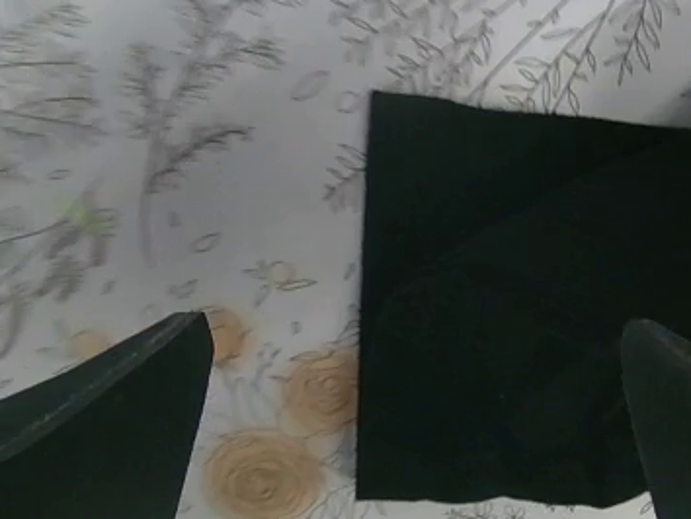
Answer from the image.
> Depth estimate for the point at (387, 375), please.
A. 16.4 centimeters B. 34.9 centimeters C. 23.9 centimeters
C
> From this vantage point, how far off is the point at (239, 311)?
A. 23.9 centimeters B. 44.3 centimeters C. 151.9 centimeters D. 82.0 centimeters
A
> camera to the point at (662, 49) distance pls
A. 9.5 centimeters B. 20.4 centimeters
B
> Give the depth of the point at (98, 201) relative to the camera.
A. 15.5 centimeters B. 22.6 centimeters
B
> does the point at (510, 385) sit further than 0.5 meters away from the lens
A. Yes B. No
B
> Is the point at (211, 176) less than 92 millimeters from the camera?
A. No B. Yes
A
